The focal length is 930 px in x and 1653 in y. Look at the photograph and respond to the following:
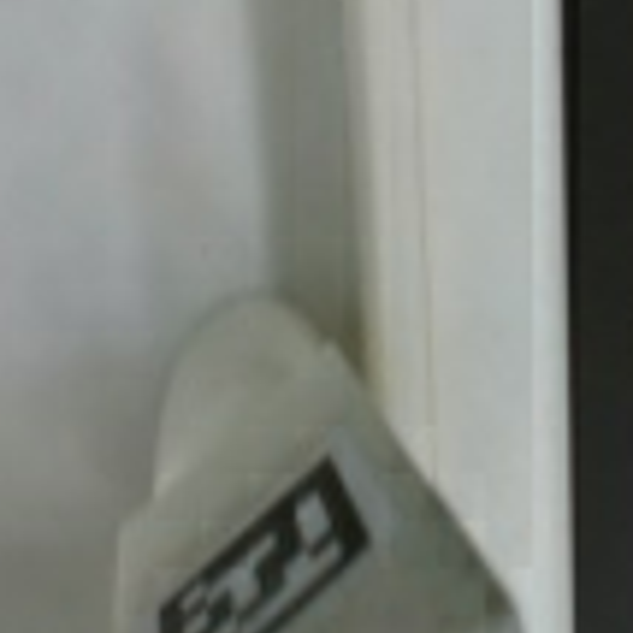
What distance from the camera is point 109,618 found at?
15.7 cm

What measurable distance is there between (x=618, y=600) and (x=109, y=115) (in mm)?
104

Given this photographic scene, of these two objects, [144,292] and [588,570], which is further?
[588,570]

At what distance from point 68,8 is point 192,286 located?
30mm

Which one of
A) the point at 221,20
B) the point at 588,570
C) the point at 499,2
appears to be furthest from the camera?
the point at 588,570

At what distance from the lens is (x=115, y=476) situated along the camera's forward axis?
0.503 ft

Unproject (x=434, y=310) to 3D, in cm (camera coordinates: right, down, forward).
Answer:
(1.7, 0.0, 13.0)

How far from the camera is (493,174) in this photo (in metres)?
0.128

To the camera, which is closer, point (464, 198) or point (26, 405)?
point (464, 198)

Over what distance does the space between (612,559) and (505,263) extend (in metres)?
0.058

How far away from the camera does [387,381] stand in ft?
0.429

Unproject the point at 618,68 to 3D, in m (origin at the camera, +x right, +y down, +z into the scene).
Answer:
(0.052, -0.024, 0.158)

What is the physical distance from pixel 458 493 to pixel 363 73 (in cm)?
3.7

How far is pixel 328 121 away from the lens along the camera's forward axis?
149 millimetres

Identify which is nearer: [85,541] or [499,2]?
[499,2]

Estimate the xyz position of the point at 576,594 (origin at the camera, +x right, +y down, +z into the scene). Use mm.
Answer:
(48, 29, 171)

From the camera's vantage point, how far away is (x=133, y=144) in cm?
14.7

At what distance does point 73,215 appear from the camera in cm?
14.7

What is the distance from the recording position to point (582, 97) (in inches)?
6.22

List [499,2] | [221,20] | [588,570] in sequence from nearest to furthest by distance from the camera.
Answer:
[499,2], [221,20], [588,570]

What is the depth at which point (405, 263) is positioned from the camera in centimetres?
12.8

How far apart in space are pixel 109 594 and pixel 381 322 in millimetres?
57
